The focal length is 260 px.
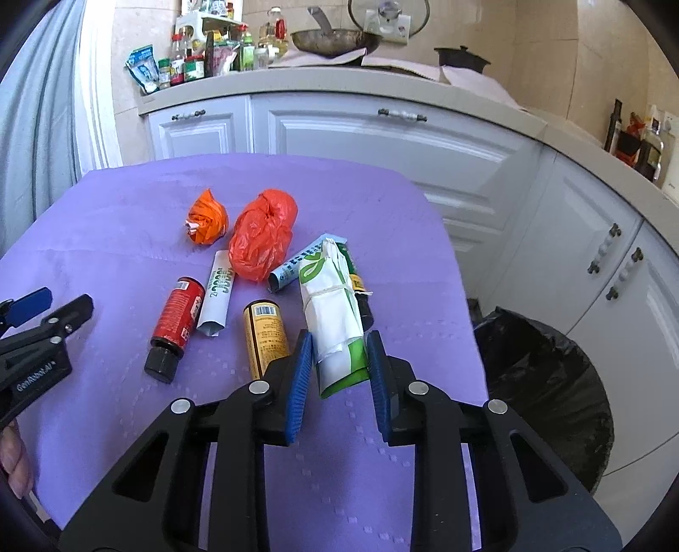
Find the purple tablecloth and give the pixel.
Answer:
(106,221)

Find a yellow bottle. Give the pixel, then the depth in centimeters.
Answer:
[265,331], 13.7 centimeters

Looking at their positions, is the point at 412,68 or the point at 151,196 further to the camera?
the point at 412,68

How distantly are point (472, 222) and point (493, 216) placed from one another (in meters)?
0.07

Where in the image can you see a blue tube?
(293, 263)

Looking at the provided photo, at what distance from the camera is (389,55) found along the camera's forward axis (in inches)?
31.87

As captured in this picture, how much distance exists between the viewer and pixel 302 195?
0.999ft

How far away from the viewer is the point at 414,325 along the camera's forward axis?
0.17 m

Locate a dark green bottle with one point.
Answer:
(359, 289)

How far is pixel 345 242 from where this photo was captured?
233 mm

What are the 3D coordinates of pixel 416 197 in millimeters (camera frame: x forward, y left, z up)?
(335, -103, 104)

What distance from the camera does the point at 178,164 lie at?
15.23 inches

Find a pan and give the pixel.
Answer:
(335, 40)

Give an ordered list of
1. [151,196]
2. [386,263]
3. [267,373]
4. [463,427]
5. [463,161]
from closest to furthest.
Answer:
[463,427] → [267,373] → [386,263] → [151,196] → [463,161]

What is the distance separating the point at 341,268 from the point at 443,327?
0.09m

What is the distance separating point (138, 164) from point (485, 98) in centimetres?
80.6

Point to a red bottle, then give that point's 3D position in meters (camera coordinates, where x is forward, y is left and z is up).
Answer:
[178, 314], at (0.140, 0.102, -0.025)

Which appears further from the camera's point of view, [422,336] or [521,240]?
[521,240]

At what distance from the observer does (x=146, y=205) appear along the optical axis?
283 millimetres

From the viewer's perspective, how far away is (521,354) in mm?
283

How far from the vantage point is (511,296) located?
26.56 inches

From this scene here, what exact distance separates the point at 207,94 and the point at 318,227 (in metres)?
0.62

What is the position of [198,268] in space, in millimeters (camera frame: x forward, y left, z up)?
(200, 120, 5)
